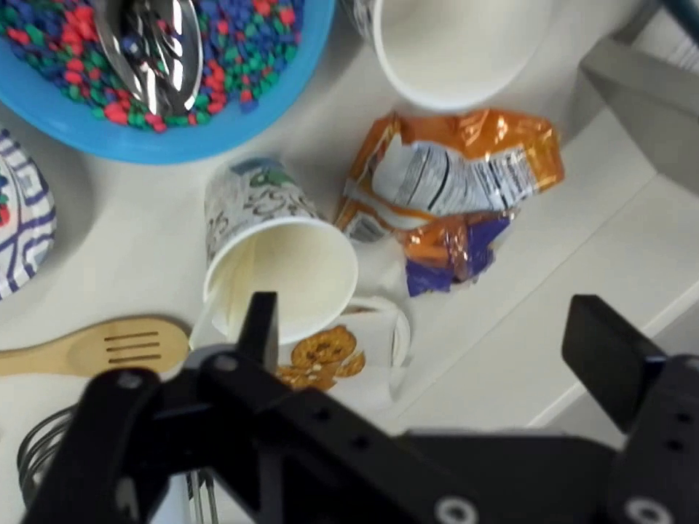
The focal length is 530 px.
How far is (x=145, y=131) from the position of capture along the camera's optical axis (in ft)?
0.936

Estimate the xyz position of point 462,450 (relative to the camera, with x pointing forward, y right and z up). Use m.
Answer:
(0.095, 0.020, -0.033)

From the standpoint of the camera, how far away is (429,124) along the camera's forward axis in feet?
1.137

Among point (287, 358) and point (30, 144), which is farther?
point (287, 358)

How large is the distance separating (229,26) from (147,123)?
0.221 feet

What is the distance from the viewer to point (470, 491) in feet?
0.245

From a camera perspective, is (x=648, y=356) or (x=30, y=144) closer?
(x=648, y=356)

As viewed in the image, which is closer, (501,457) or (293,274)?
(501,457)

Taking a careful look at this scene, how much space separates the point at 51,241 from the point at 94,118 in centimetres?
9.0

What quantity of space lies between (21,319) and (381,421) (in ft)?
1.237

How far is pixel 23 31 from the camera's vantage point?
245 millimetres

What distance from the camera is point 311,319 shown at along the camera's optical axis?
1.060 feet

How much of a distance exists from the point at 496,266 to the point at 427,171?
0.660 feet

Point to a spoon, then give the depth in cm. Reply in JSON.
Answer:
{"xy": [183, 59], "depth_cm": 27.0}

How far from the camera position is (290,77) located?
0.284 meters

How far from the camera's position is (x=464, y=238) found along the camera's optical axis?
1.370 ft

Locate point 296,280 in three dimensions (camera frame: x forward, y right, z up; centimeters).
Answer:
(34.1, -3.4, -1.2)

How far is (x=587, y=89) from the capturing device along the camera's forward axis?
42.6 cm
